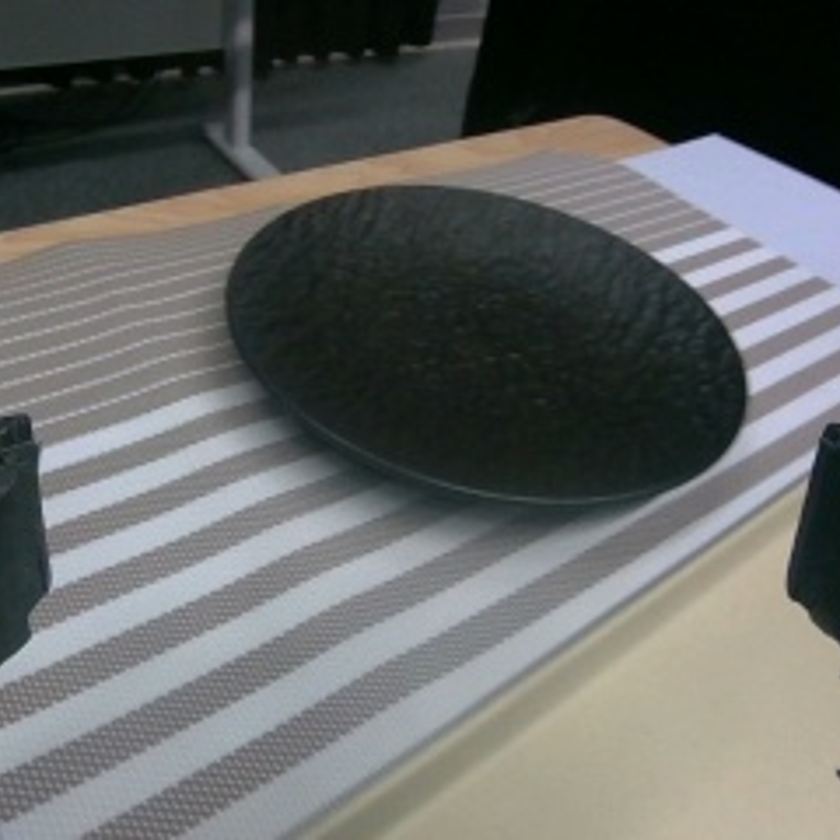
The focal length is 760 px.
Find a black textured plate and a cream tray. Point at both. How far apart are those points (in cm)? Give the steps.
Black textured plate: pixel (488, 330), depth ≈ 32.4 cm
Cream tray: pixel (635, 736), depth ≈ 20.4 cm
Gap across the image ≈ 12.5 cm
Depth gap = 32.4 - 20.4 = 12.0 cm
Total distance = √(gap across the image² + depth gap²) = √(12.5² + 12.0²) = 17.3 cm
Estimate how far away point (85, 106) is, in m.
1.931
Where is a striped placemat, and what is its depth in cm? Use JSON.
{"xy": [201, 579], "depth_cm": 22.7}
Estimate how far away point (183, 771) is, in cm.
18.6
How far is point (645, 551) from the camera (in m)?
0.256
